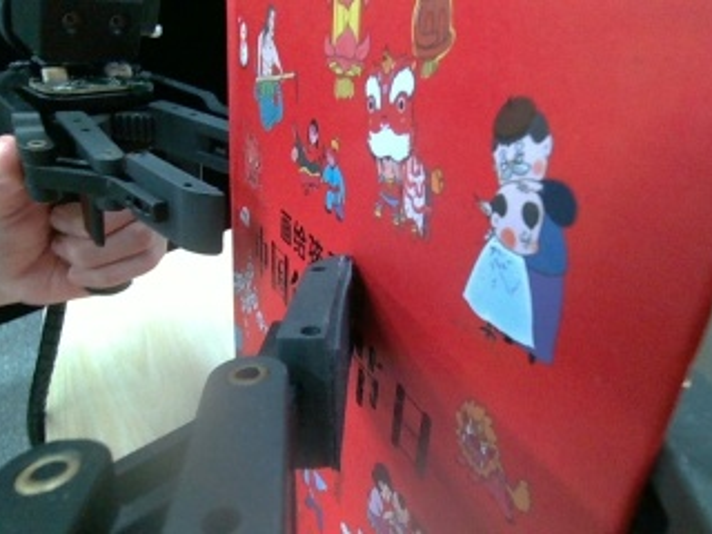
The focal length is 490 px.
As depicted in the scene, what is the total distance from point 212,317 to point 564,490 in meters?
0.405

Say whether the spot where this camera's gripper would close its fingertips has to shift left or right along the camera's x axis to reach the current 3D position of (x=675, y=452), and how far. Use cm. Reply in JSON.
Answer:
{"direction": "right", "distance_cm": 1.9}

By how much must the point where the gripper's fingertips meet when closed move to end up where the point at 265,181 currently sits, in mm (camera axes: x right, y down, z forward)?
(-45, -35, 50)

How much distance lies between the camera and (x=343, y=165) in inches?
3.83

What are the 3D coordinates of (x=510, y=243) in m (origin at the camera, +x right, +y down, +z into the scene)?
(0.019, -0.003, 0.059)

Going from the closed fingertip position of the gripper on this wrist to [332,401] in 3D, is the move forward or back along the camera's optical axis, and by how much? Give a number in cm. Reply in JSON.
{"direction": "back", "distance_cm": 3.5}

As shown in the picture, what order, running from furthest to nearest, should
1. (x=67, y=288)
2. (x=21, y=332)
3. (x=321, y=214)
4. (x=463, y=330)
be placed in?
1. (x=21, y=332)
2. (x=67, y=288)
3. (x=321, y=214)
4. (x=463, y=330)

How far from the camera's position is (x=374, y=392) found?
100 millimetres

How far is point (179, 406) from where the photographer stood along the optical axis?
35.4cm

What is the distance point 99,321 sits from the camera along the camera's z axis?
45.3cm

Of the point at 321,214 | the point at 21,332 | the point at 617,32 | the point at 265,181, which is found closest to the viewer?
the point at 617,32

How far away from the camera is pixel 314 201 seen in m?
0.116

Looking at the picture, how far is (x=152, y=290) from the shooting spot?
0.483m

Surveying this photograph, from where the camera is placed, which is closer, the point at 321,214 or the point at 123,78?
the point at 321,214

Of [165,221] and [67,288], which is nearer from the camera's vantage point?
[165,221]

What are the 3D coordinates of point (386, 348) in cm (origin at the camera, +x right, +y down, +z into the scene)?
(0.6, 1.5, 9.2)

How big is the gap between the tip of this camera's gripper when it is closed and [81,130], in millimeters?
145

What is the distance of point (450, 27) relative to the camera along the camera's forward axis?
0.212ft

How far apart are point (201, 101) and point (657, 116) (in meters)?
0.232

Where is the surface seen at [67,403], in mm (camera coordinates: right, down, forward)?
(-216, 103, 375)

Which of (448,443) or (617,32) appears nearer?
(617,32)

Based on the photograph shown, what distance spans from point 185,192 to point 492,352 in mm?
123

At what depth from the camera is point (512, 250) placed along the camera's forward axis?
5.9cm

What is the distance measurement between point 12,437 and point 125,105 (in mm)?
1337

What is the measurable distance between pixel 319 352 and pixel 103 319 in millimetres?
445

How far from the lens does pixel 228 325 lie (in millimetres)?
420

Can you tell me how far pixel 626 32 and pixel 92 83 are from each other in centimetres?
23.0
